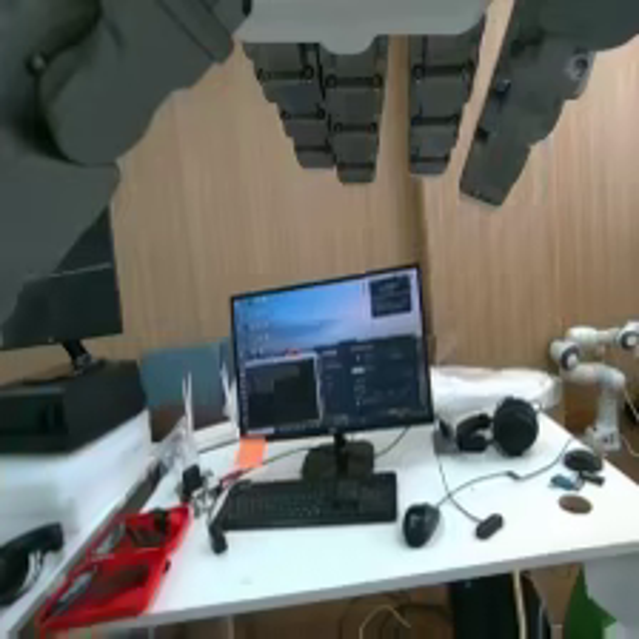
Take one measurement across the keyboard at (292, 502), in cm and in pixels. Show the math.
True size ~ 42.5 cm
Opposite edges: (223, 507), (393, 497)
Size in pixels = sqrt((393 - 223)**2 + (507 - 497)**2) = 170 px
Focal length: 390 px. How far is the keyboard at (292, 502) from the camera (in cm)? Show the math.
Distance = focal length * true size / size in pixels = 390 * 42.5 / 170 = 97.5 cm
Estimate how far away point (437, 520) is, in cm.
80.5
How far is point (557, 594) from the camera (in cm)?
147.2
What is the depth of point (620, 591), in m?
0.729
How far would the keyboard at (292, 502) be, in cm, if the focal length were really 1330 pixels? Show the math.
Distance = focal length * true size / size in pixels = 1330 * 42.5 / 170 = 332.5 cm
